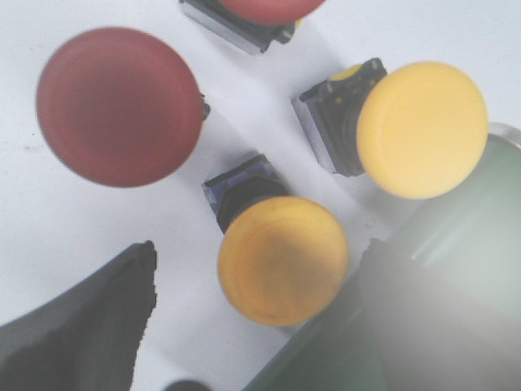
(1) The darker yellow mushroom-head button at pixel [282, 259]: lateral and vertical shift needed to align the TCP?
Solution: right by 0.006 metres, up by 0.012 metres
